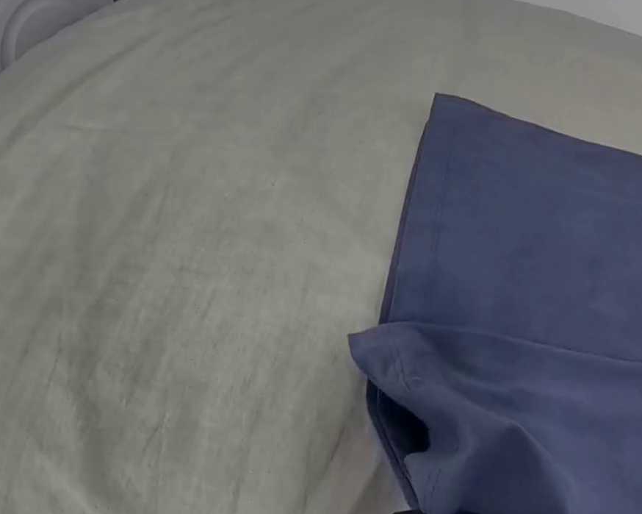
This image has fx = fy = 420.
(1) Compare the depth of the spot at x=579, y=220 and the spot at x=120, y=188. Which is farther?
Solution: the spot at x=120, y=188
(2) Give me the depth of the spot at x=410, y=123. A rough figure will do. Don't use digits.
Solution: three hundred twelve millimetres
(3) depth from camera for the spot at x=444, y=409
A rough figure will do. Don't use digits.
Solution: one hundred thirty-five millimetres
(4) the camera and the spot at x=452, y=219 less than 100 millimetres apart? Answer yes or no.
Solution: no
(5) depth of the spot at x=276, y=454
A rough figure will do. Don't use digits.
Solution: one hundred sixty-four millimetres
